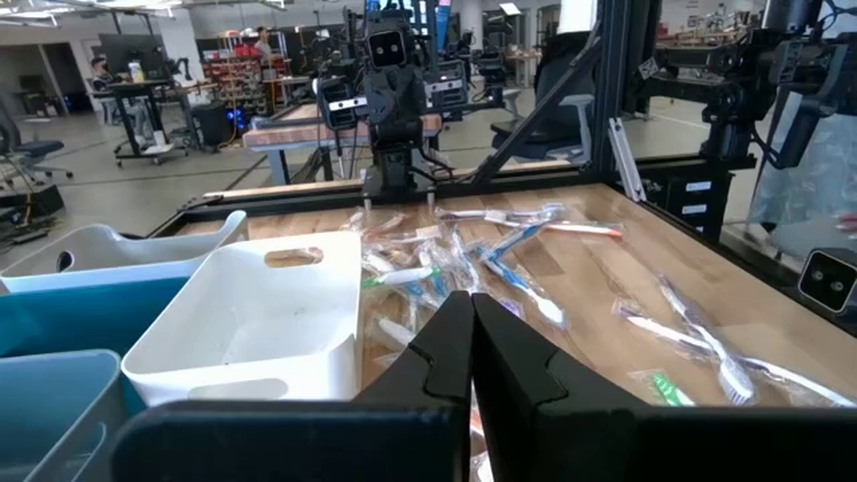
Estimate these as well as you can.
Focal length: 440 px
Operator question: how far should I jog the arm left/right and up/down to center on the grey bin at pixel (x=63, y=413)?
A: left 0.253 m / down 0.146 m B: right 0.253 m / down 0.146 m C: left 0.253 m / up 0.146 m D: right 0.253 m / up 0.146 m

A

How much further along its pointing direction must the tool tip go to reach the level of the grey bin at pixel (x=63, y=413)?
A: 0.131 m B: 0.019 m C: 0.069 m D: 0.036 m

A

How far vertically does the toothbrush at pixel (x=737, y=383) sit from the gripper's forward line, in the gripper's own frame?
A: down 0.131 m B: up 0.131 m

A

In the left-right direction, how far is the toothbrush at pixel (x=737, y=383) from the fingers?
A: left 0.195 m B: right 0.195 m

B

Project the fingertip-to-toothbrush at pixel (x=737, y=383) vector onto the approach axis: how long is it?
A: 0.144 m B: 0.261 m

A

